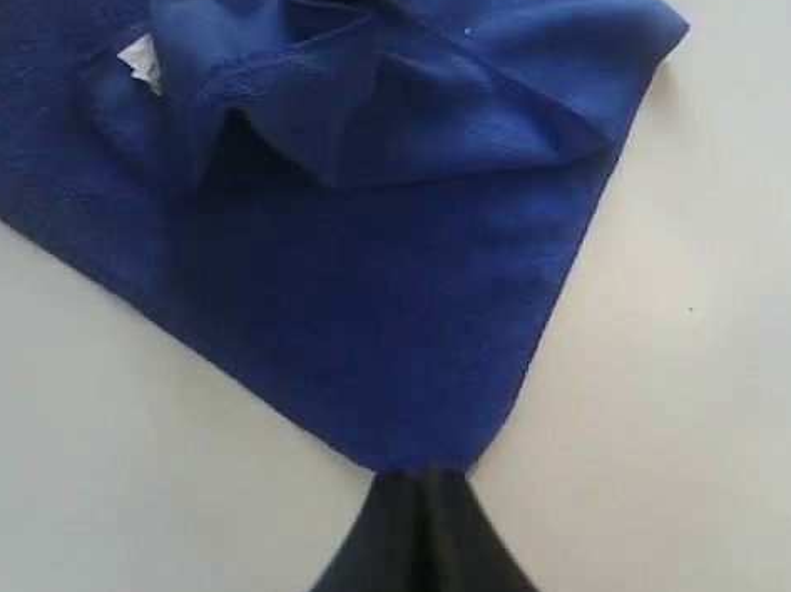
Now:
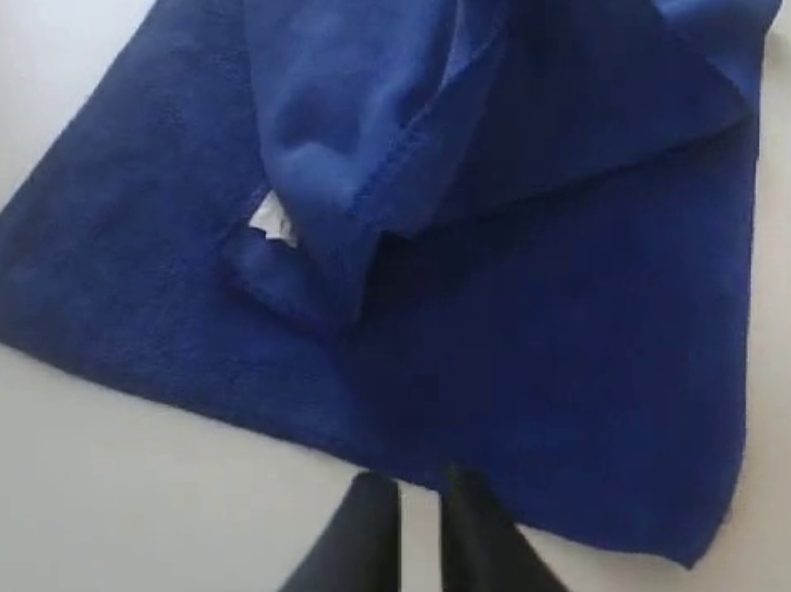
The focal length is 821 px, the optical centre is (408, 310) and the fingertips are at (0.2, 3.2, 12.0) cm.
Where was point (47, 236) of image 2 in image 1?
out of view
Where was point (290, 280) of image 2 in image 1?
[143, 125]
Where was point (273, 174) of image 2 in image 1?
[156, 15]
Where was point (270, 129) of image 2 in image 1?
out of view
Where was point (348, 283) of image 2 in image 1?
[192, 145]
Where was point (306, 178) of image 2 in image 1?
[187, 29]
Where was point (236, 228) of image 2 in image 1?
[103, 55]
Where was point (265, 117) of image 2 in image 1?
out of view
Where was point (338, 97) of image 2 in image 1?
out of view
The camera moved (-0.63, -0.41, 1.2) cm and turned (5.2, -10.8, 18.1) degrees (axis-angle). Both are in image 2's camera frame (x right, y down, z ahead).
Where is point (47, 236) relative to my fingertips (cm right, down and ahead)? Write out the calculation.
Match in image 1: out of view, so can't triangulate
Estimated depth ≈ 30.5 cm
Right of the camera = (x − centre x) × depth / focal length = (47 − 408) × 30.5 / 821 = -13.4 cm
Down from the camera = (y − centre y) × depth / focal length = (236 − 310) × 30.5 / 821 = -2.7 cm
Offset = (right, down, depth) − fingertips = (-13.4, -2.7, 30.5) − (0.2, 3.2, 12.0) = (-13.6, -5.9, 18.5) cm
Would closing now pinch that exact spot? no
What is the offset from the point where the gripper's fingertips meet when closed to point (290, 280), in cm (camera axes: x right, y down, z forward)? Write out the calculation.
Match in image 1: (143, 125)
Lens distortion: small, but the parallax is too slight for a reliable depth
Estimated depth ≈ 31.1 cm
Right of the camera = (x − centre x) × depth / focal length = (290 − 408) × 31.1 / 821 = -4.5 cm
Down from the camera = (y − centre y) × depth / focal length = (280 − 310) × 31.1 / 821 = -1.1 cm
Offset = (right, down, depth) − fingertips = (-4.5, -1.1, 31.1) − (0.2, 3.2, 12.0) = (-4.7, -4.3, 19.1) cm
Would closing now pinch that exact spot? no
